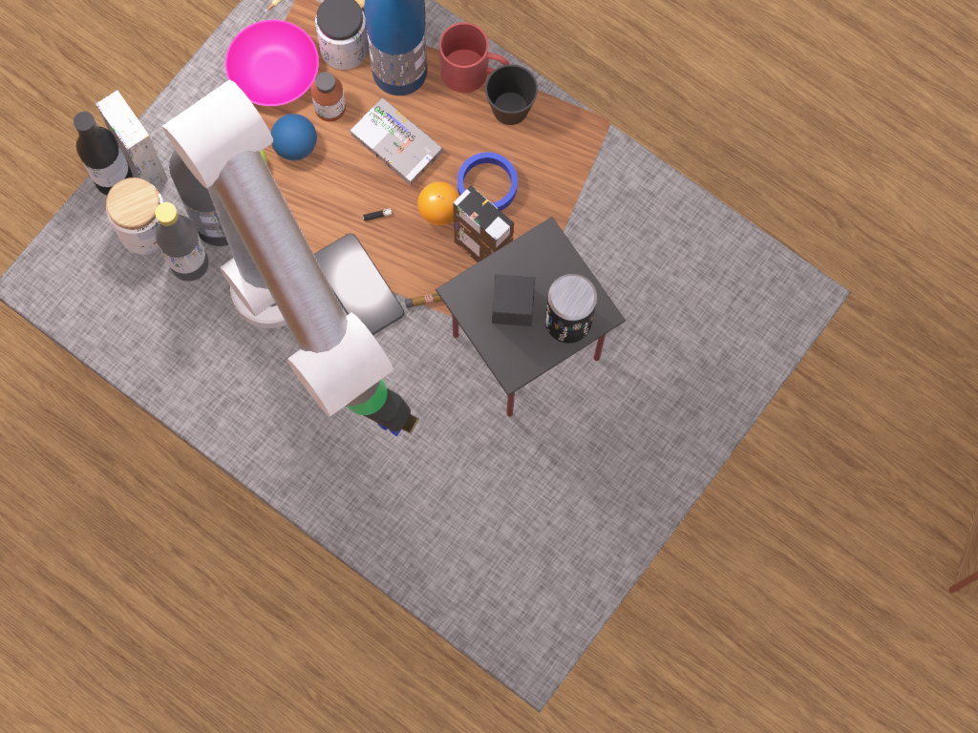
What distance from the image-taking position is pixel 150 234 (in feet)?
9.279

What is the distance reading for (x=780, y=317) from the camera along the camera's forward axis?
9.479ft

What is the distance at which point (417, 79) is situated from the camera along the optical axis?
294.6 cm

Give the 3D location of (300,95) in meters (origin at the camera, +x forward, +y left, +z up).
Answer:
(2.937, 0.295, 0.424)

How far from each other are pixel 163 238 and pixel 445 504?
0.572m

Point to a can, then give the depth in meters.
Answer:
(570, 308), 2.532 meters

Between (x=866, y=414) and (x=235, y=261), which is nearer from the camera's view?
(x=235, y=261)

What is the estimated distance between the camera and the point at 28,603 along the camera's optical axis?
11.109ft

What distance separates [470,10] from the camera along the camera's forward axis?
3.697 metres

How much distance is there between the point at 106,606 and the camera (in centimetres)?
338.6

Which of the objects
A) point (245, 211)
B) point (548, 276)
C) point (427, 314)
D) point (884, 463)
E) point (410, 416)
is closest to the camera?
point (245, 211)

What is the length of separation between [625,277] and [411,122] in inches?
16.32

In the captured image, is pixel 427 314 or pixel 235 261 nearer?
pixel 235 261

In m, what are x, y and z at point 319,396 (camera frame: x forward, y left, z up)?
(2.283, 0.206, -0.037)

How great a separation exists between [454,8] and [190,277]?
1071 mm

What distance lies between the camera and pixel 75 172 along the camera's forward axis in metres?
3.602

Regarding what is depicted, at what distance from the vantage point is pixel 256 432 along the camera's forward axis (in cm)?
283.5

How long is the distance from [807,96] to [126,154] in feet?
4.726
